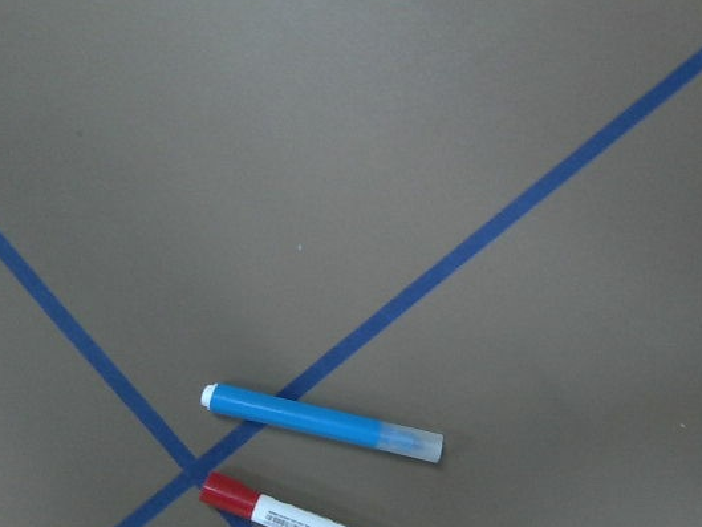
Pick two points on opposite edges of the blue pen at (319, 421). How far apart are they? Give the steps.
Physical span: about 13.3 cm
Edges: (202, 394), (441, 449)
Span in the image = sqrt((441 - 202)^2 + (449 - 394)^2) = 245 px
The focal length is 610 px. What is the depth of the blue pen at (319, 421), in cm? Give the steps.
Distance from the camera = focal length * physical span / span in the image = 610 * 13.3 / 245 = 33.1 cm
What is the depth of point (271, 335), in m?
0.34
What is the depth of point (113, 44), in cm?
33.6
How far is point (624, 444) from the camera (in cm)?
34.0
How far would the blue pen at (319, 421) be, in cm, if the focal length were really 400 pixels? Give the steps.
Distance from the camera = focal length * physical span / span in the image = 400 * 13.3 / 245 = 21.7 cm
